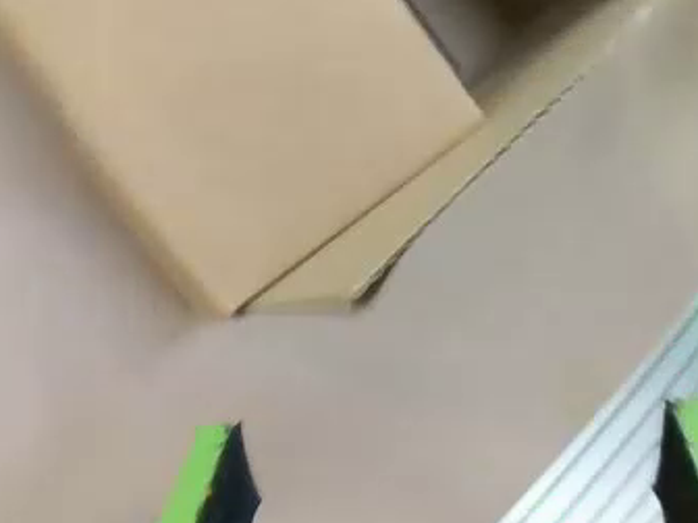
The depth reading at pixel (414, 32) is 11.0 inches.
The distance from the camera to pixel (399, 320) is 17.3 inches.
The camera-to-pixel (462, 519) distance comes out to 17.5 inches.
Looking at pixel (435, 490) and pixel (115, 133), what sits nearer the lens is pixel (115, 133).
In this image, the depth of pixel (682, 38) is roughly 22.1 inches.
